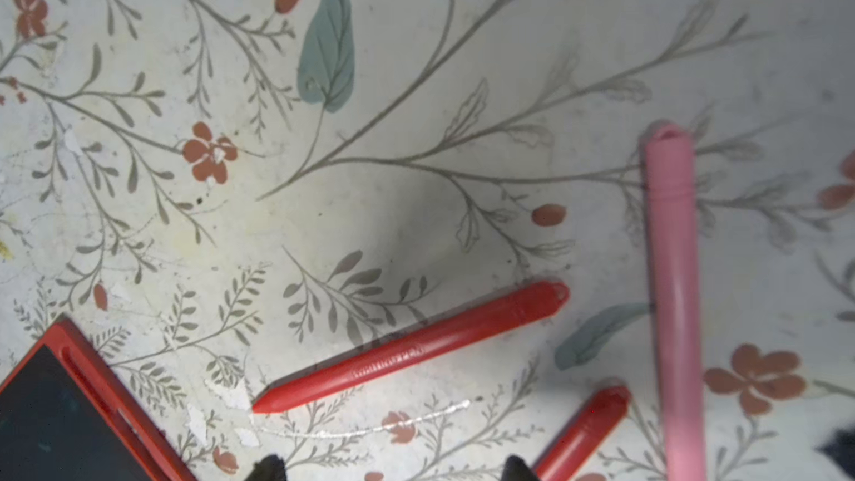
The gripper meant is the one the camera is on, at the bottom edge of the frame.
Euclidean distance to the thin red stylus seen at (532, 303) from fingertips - 5 cm
